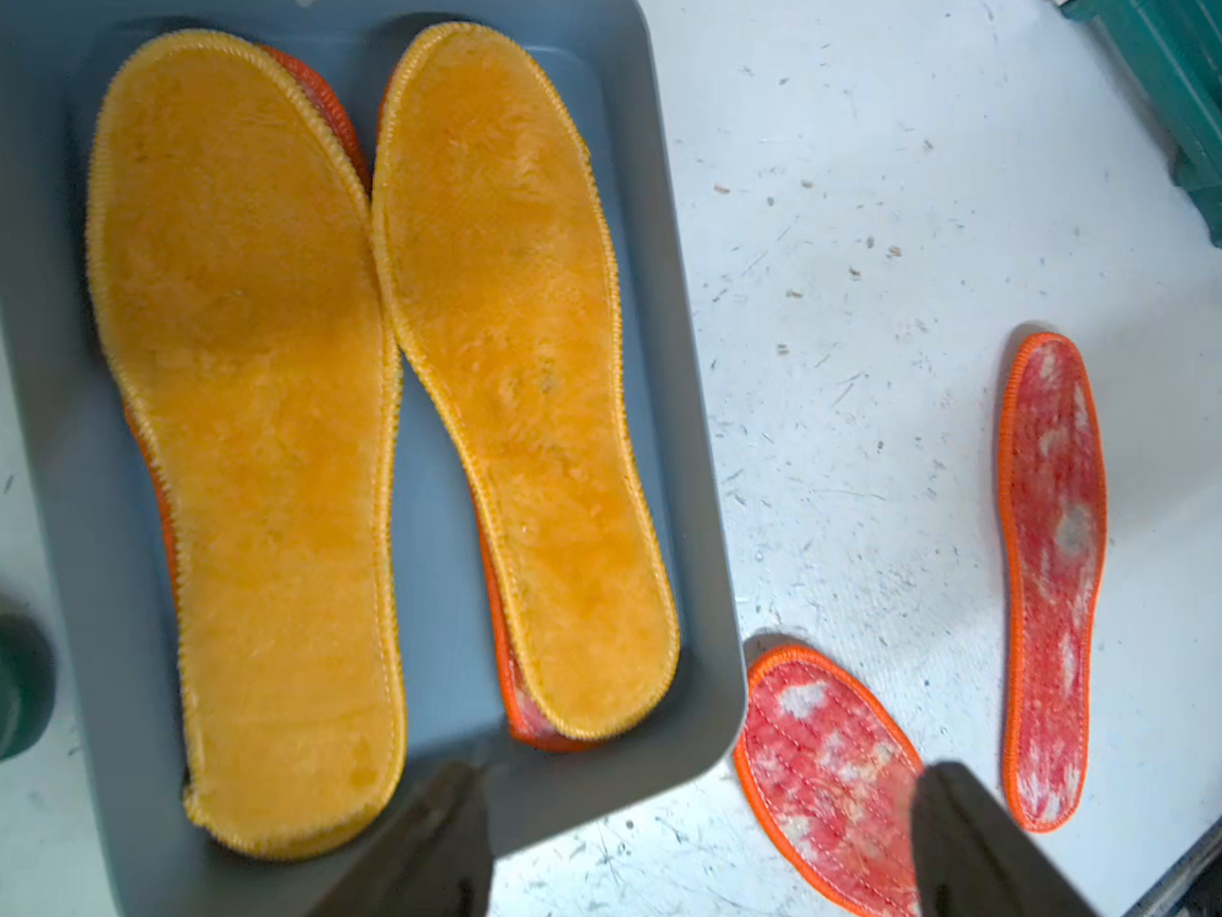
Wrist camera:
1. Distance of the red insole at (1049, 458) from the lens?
Roughly 33.7 cm.
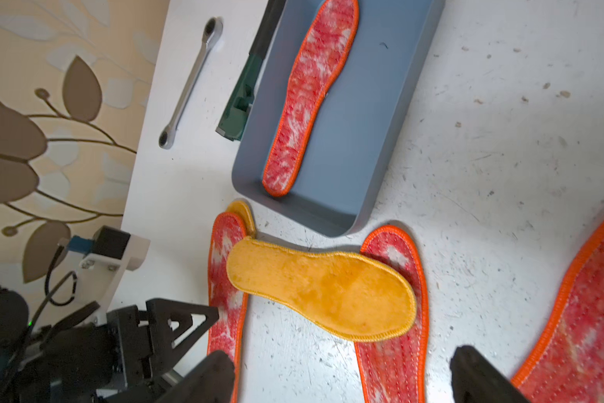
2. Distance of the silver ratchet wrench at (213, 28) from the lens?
Roughly 43.9 cm.
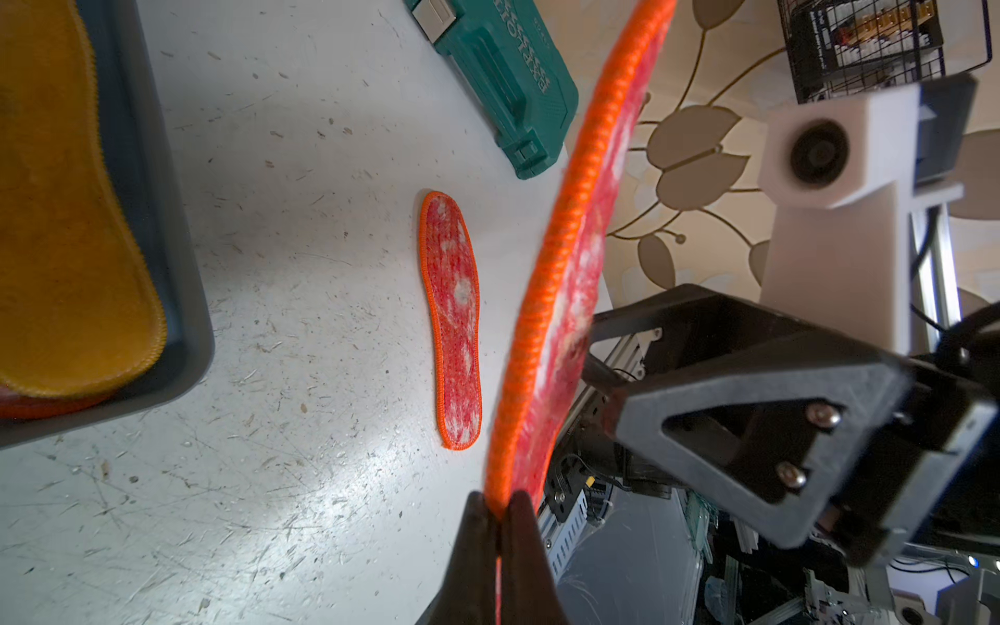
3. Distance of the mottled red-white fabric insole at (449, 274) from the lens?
Roughly 35.7 cm.
